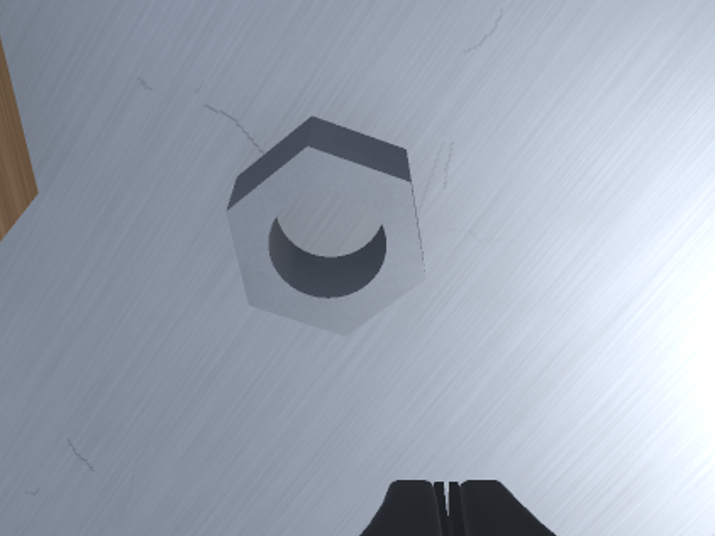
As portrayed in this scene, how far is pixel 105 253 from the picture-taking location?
0.230 meters

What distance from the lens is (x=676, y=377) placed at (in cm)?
24.5

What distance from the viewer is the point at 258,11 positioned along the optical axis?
206mm

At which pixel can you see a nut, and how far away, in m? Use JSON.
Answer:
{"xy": [309, 275], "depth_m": 0.220}

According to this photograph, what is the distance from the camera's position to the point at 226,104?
0.214 m

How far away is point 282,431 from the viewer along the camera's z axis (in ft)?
0.828

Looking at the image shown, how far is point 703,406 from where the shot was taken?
24.9 cm

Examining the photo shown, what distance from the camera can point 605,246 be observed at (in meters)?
0.229

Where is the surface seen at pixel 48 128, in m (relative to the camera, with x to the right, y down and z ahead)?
(-0.068, -0.031, 0.217)

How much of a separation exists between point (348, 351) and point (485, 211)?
49 mm

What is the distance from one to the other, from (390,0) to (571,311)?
85 millimetres

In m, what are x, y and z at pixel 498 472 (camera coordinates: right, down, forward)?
(0.036, 0.053, 0.258)

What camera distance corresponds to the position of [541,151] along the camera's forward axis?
219mm
